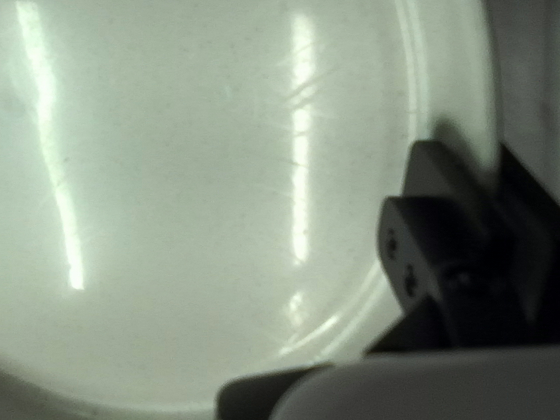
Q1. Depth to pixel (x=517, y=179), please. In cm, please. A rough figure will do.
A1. I'd estimate 15 centimetres.

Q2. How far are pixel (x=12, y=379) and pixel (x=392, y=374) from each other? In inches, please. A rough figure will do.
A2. That's roughly 8 inches.

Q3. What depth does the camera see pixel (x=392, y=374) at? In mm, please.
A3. It's 86 millimetres away.

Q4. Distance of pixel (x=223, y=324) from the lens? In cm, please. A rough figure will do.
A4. Close to 22 centimetres.

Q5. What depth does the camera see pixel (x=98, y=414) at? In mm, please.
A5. Depth: 246 millimetres.

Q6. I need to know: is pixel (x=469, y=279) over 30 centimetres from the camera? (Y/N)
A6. N

